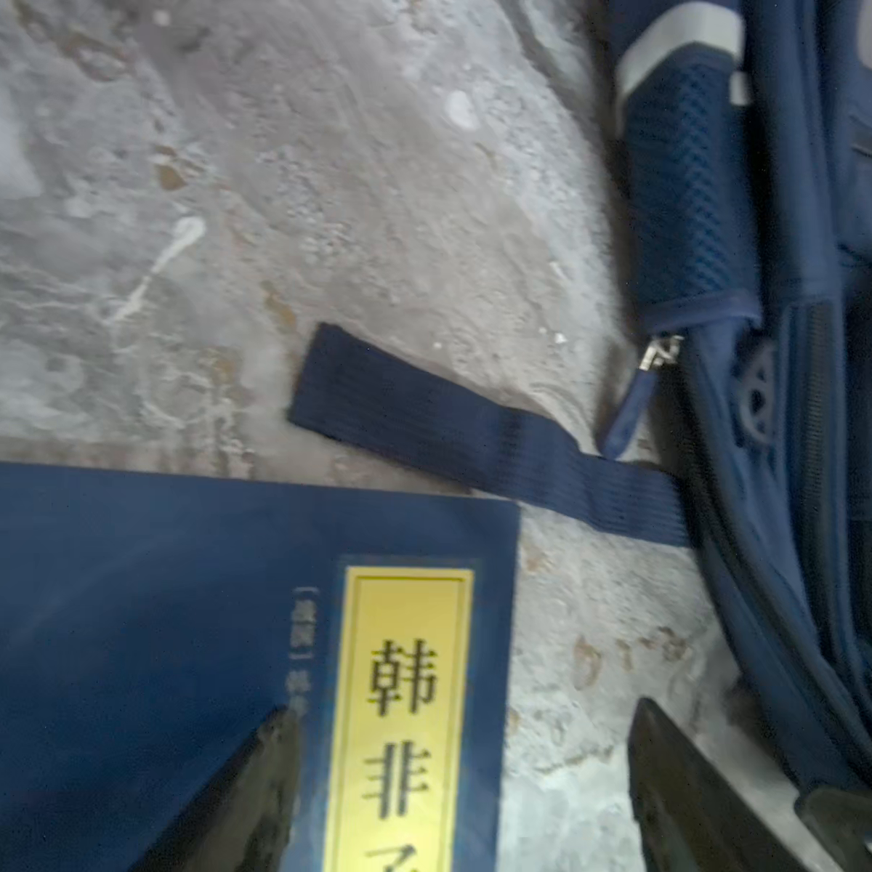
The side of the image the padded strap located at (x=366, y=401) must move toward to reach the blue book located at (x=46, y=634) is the left.
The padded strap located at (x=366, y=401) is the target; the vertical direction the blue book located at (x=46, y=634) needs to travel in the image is up.
